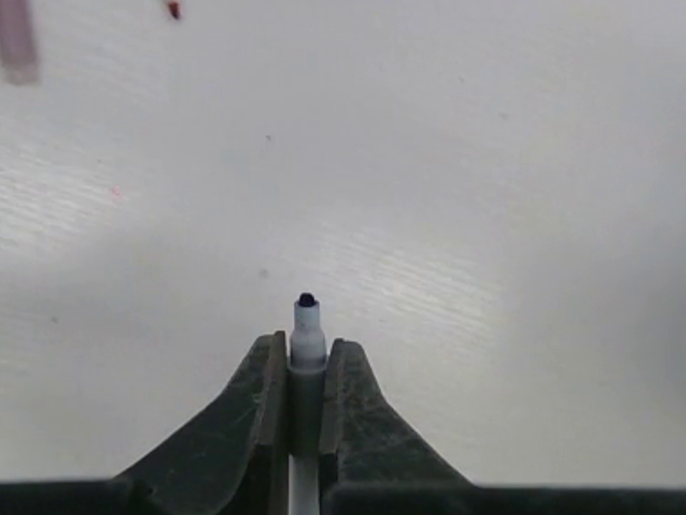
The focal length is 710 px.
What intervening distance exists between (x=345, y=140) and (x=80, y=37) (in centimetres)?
10.4

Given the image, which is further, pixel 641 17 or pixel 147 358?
pixel 641 17

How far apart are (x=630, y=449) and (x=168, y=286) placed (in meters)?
0.223

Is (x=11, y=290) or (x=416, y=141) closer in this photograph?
(x=11, y=290)

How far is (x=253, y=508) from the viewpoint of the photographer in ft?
0.235

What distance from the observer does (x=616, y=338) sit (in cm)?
32.3

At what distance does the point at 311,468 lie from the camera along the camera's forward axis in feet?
0.412

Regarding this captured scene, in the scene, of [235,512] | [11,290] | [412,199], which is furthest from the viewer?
[412,199]

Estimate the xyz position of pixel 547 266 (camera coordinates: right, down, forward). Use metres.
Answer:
(0.090, 0.004, 0.311)

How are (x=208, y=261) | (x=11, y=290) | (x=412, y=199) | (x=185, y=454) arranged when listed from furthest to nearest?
(x=412, y=199), (x=208, y=261), (x=11, y=290), (x=185, y=454)

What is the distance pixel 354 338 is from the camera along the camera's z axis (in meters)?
0.283

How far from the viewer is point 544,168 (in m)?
0.310

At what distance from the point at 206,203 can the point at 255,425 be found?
179mm

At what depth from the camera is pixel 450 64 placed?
0.296 m

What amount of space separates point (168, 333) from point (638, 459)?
223 mm

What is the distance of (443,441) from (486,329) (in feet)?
0.166

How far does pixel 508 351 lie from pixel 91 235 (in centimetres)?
17.6

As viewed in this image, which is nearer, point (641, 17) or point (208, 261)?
point (208, 261)

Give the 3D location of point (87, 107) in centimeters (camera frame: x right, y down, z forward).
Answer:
(-9.1, -5.3, 25.1)

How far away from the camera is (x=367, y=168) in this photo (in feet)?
0.933

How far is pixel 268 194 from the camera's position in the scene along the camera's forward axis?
0.271 metres

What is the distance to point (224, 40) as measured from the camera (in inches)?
10.48

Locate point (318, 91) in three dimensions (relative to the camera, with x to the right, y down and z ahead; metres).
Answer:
(-0.010, -0.065, 0.278)
